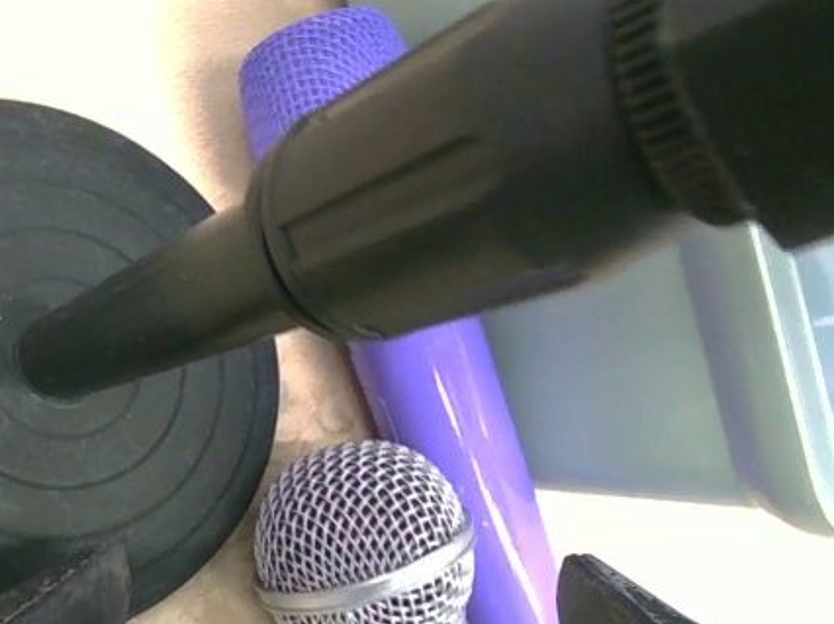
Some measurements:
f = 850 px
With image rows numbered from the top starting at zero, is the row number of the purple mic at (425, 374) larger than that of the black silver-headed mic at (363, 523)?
No

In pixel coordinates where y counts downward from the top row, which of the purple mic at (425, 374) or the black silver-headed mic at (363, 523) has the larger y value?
The black silver-headed mic

